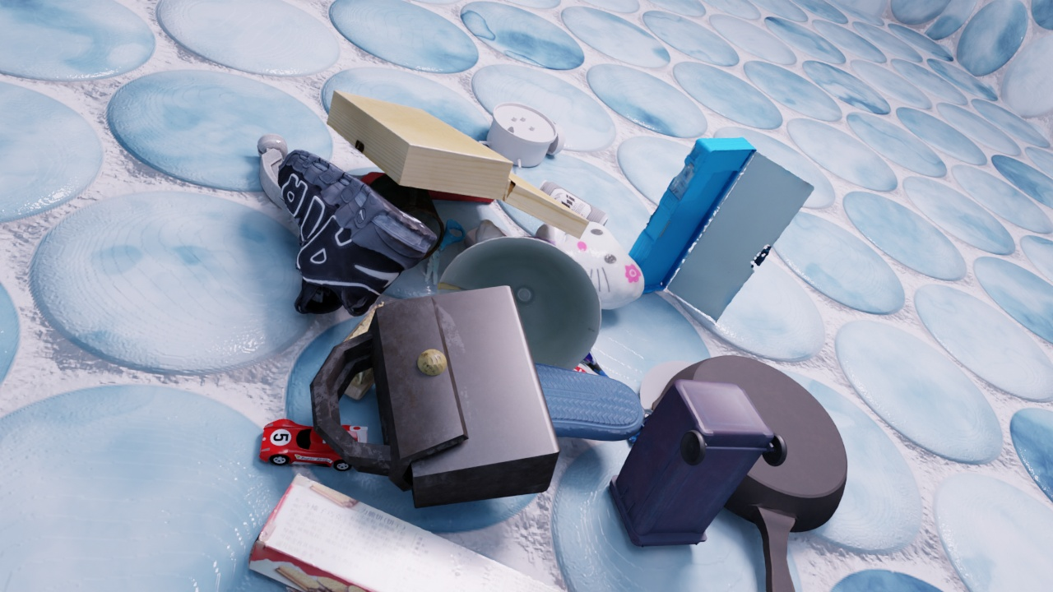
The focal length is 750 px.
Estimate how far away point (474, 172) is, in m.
0.86
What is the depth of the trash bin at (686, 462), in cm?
71.5
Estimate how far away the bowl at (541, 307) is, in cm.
81.7
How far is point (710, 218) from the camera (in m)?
0.94
